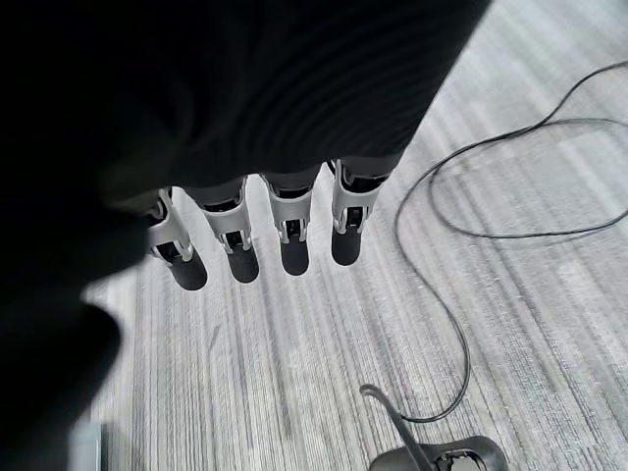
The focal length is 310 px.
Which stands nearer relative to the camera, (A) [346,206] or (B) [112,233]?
(B) [112,233]

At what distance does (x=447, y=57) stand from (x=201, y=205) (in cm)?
9.0

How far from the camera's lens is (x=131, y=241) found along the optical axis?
63mm

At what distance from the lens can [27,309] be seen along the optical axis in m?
0.05

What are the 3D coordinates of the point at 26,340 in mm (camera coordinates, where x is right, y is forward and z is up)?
(-42, 48, -14)

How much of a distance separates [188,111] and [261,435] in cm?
61.4

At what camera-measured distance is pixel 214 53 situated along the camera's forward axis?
47mm

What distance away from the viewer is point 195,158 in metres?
0.06

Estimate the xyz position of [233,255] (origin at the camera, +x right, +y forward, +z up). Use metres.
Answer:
(-0.036, 0.170, -0.003)

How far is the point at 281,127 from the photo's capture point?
0.06 metres

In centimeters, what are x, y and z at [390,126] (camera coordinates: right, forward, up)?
(2.1, 7.2, 2.9)

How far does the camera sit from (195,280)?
0.560 ft

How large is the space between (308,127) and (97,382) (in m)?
0.07

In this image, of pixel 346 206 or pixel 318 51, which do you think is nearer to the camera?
pixel 318 51

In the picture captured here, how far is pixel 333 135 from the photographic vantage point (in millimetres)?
69

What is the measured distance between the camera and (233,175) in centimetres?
7.4

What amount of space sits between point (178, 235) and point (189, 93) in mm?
93

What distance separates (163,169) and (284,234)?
0.324ft

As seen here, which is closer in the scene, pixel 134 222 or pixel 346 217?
pixel 134 222

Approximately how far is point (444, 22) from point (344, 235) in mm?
102

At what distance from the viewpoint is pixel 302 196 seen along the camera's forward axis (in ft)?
0.45
